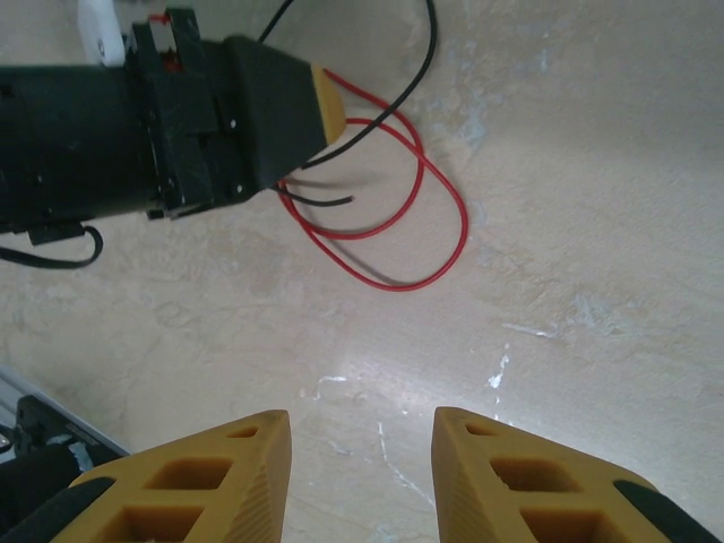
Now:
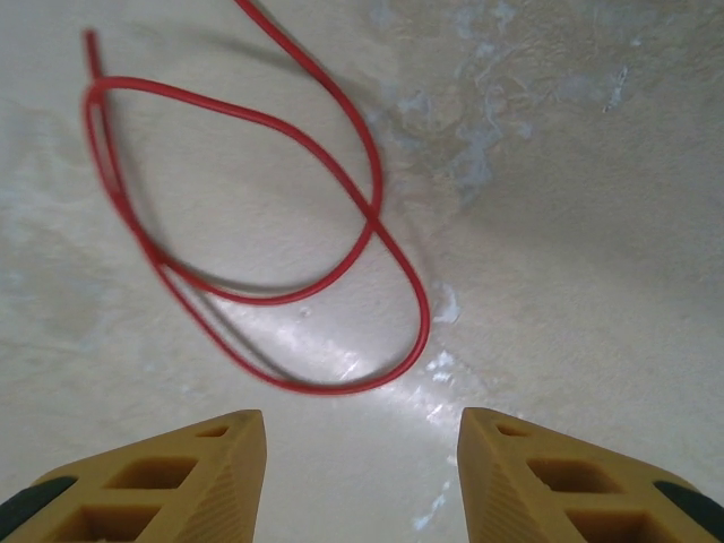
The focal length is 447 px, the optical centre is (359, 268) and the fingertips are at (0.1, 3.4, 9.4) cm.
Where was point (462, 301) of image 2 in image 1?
[486, 209]
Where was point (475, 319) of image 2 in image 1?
[497, 218]
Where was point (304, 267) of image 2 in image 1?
[389, 207]
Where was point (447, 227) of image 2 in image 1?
[467, 167]
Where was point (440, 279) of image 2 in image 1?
[470, 199]
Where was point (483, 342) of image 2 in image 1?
[506, 232]
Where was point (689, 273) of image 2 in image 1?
[624, 151]
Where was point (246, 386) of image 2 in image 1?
[366, 300]
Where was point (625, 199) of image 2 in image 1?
[567, 119]
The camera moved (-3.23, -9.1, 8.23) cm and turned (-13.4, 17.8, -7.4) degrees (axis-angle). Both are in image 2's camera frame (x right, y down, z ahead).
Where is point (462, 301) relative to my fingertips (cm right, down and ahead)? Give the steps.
Same point in image 1: (486, 209)
Lens distortion: small
With the camera's turn undone = (486, 209) rotated by (13.4, -17.8, 7.4) degrees = (360, 110)
Disparity in y = 110 - 301 = -191 px
Pixels from centre = 110 - 268 = -158 px
Depth = (focal length · move down - pixels from centre · move ahead) / disparity = (447 · (-9.1) - (-158) · 8.23) / (-191) = (-4067.7 - (-1300.34)) / (-191) = -2767.36 / (-191) = 14.5 cm
Right of the camera = (x - centre x) · depth / focal length = (462 - 359) · 14.5 / 447 = 3.3 cm
Down from the camera = (y - centre y) · depth / focal length = (301 - 268) · 14.5 / 447 = 1.1 cm
From the fingertips = (right, down, depth) - fingertips = (3.3, 1.1, 14.5) - (0.1, 3.4, 9.4) = (3.2, -2.3, 5.1) cm
Between the fingers? no
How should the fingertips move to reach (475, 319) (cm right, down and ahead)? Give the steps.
Same point in image 1: (497, 218)
Lens distortion: small
With the camera's turn undone = (497, 218) rotated by (13.4, -17.8, 7.4) degrees = (369, 122)
Disparity in y = 122 - 319 = -197 px
Pixels from centre = 122 - 268 = -146 px
Depth = (focal length · move down - pixels from centre · move ahead) / disparity = (447 · (-9.1) - (-146) · 8.23) / (-197) = (-4067.7 - (-1201.58)) / (-197) = -2866.12 / (-197) = 14.5 cm
Right of the camera = (x - centre x) · depth / focal length = (475 - 359) · 14.5 / 447 = 3.8 cm
Down from the camera = (y - centre y) · depth / focal length = (319 - 268) · 14.5 / 447 = 1.7 cm
From the fingertips = (right, down, depth) - fingertips = (3.8, 1.7, 14.5) - (0.1, 3.4, 9.4) = (3.7, -1.7, 5.1) cm
Between the fingers? no
